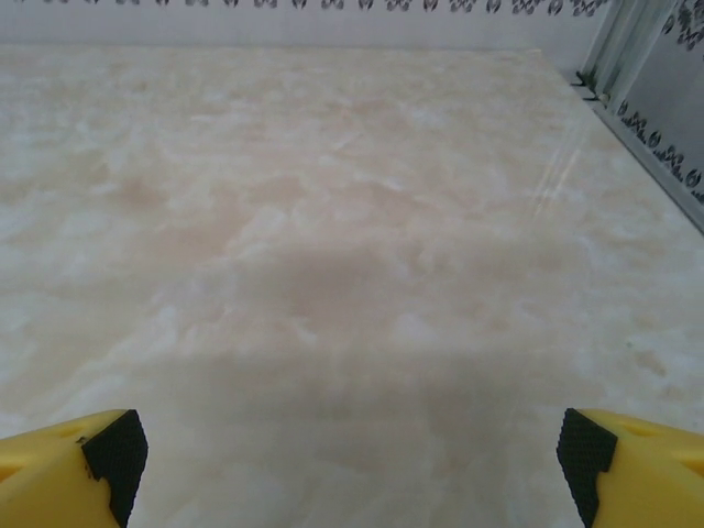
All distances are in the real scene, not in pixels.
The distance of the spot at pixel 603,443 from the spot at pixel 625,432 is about 0.005 m.
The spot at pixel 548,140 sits 0.320 m from the camera.
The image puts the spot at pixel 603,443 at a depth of 0.079 m.
